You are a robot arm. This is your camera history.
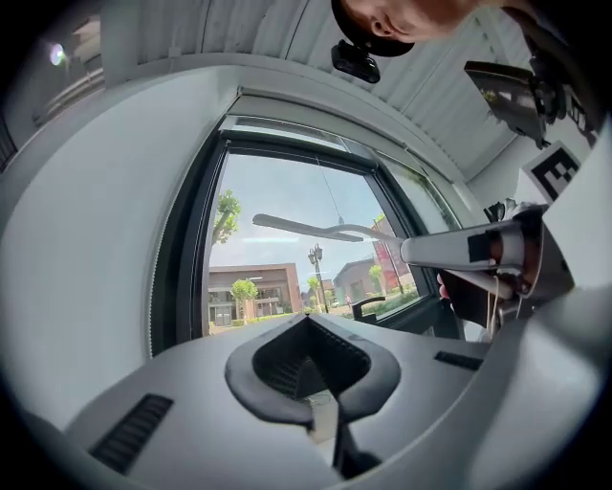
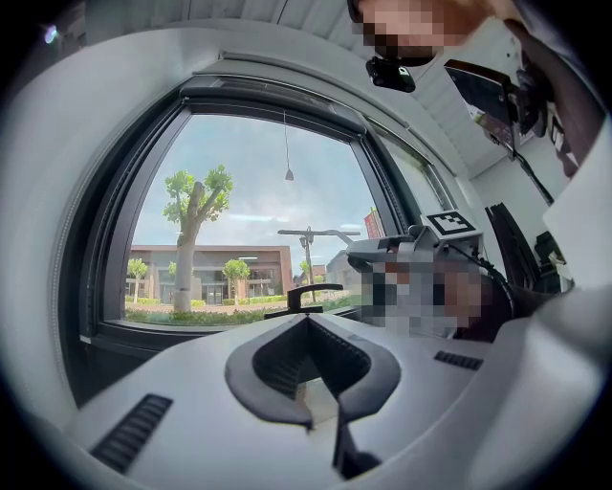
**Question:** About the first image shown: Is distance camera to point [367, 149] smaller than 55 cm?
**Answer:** no

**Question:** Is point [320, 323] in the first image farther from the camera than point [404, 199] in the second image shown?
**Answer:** no

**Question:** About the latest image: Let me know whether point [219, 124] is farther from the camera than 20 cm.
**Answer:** yes

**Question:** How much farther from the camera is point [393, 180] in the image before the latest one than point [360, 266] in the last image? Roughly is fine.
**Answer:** 49 cm

